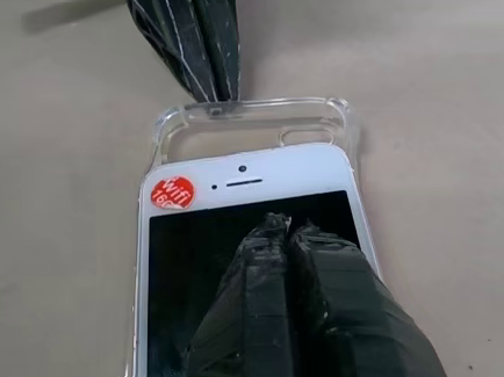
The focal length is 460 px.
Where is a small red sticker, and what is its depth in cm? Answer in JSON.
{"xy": [173, 191], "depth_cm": 12.4}
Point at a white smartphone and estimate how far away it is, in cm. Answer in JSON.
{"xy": [200, 205], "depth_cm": 12.2}
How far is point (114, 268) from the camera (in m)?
0.12
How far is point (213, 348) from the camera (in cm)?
6.3
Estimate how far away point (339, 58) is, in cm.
14.6
